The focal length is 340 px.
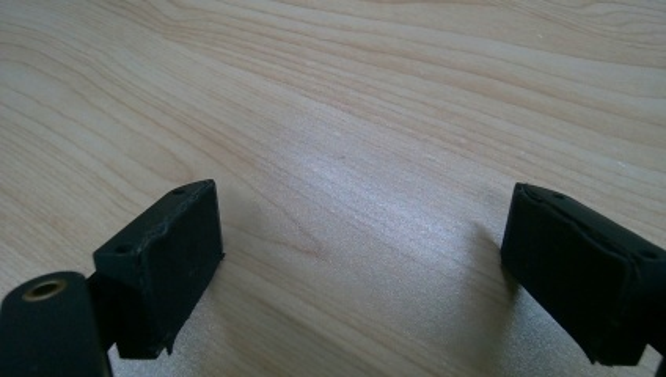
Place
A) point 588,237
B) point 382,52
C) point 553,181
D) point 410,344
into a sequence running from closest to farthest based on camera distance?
1. point 588,237
2. point 410,344
3. point 553,181
4. point 382,52

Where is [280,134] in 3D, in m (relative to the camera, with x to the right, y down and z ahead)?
(-0.018, -0.019, 0.119)

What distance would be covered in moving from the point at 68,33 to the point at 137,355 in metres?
0.144

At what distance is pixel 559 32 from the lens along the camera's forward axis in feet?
0.466

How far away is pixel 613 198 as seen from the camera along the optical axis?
10.8 cm

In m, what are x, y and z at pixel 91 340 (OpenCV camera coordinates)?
(-0.034, 0.022, 0.048)

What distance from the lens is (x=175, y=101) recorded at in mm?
126

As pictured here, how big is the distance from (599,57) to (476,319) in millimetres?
119

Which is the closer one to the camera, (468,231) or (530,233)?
(530,233)

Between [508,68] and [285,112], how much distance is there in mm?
89

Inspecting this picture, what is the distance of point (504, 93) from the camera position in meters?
0.127

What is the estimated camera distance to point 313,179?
0.364ft

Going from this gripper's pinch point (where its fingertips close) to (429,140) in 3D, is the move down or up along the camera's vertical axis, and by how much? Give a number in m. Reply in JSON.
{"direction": "up", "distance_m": 0.023}

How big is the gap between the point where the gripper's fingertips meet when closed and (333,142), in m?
0.024

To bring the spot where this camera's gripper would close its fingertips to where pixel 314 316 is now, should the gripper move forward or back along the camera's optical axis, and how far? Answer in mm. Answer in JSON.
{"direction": "back", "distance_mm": 20}

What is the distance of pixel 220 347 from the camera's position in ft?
0.291

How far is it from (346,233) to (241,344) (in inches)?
1.64

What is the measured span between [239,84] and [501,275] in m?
0.111

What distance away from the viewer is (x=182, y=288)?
71mm

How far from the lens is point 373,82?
0.425ft

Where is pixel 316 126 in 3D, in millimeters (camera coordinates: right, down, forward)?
(-6, -22, 121)

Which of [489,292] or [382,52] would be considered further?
[382,52]

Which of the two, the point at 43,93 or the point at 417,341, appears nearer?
the point at 417,341

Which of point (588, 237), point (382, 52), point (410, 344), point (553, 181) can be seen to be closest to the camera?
point (588, 237)

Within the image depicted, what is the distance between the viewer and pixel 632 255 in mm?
58

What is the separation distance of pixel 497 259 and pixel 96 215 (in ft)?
0.401

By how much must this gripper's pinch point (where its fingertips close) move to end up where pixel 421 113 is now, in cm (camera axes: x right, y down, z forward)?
(2.3, -3.3, 1.1)
